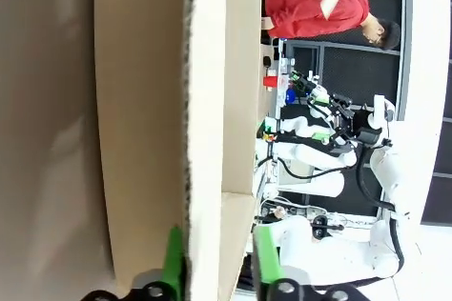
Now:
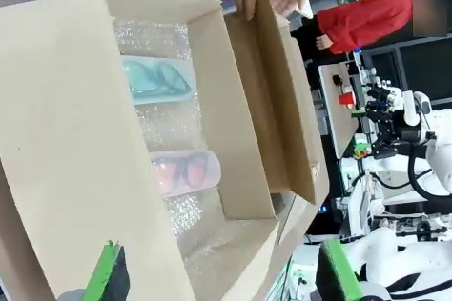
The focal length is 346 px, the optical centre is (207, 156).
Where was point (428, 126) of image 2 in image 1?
[388, 133]
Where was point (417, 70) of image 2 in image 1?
[336, 71]
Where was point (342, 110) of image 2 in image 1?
[263, 92]
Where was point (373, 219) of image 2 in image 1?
[265, 202]
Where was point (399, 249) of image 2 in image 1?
[313, 240]
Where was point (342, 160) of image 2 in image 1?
[256, 140]
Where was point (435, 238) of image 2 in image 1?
[330, 234]
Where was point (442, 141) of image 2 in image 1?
[392, 150]
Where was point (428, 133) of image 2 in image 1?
[385, 140]
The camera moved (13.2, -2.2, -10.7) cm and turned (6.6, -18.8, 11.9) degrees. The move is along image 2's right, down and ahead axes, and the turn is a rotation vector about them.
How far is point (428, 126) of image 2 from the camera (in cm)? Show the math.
Match in image 1: (388, 133)
Lens distortion: too large to triangulate
Estimated depth ≈ 70.4 cm
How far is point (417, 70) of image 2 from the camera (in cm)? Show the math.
Match in image 1: (336, 71)
Lens distortion: too large to triangulate
Estimated depth ≈ 411.6 cm
